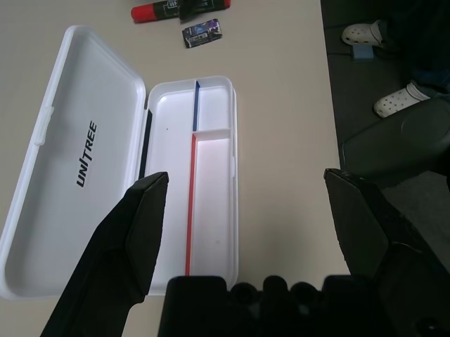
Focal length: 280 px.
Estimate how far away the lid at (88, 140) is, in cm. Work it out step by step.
True size ~ 19.6 cm
Edge pixels: (41, 296), (115, 55)
Apparent size = sqrt((115 - 41)**2 + (296 - 55)**2) = 252 px
Distance = focal length * true size / apparent size = 280 * 19.6 / 252 = 21.8 cm
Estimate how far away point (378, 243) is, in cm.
8.1
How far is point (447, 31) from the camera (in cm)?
84.5
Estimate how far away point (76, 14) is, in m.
0.36
